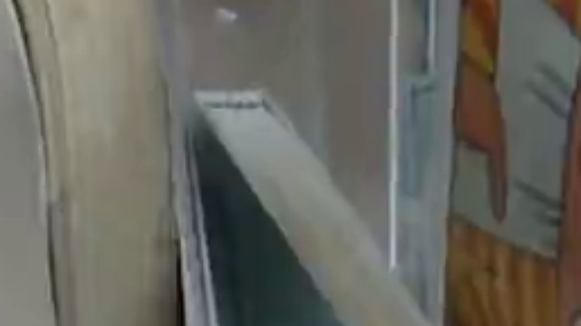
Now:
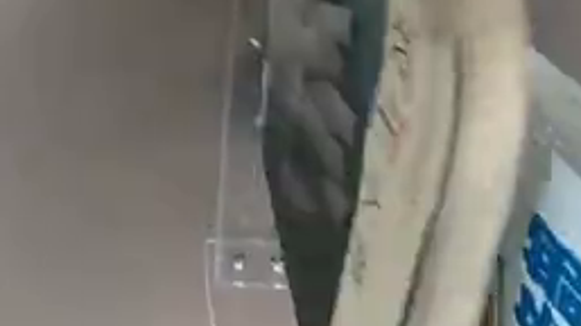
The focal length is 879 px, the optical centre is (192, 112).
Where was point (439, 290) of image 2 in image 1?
out of view
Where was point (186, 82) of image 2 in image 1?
hidden
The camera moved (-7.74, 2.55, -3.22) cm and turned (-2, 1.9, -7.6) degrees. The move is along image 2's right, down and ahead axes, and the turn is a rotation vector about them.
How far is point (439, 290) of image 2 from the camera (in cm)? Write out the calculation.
Match in image 1: out of view, so can't triangulate
Estimated depth ≈ 20.5 cm
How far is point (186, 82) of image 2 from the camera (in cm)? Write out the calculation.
Match in image 1: hidden, so can't triangulate
Estimated depth ≈ 41.3 cm
